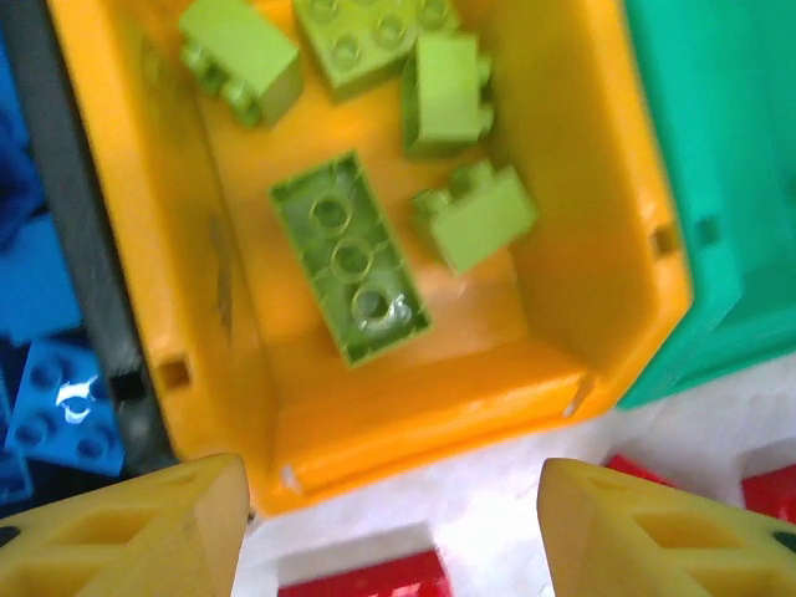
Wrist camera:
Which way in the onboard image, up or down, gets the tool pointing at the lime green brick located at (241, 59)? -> up
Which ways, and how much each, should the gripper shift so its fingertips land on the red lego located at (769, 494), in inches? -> right by 6.1in, down by 3.4in and forward by 3.0in
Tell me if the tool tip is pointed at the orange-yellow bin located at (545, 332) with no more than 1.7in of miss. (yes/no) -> no
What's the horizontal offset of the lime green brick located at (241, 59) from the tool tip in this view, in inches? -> left by 1.8in
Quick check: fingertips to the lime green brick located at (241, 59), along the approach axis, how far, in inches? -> 3.5in
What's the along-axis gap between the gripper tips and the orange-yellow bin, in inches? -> 3.3in
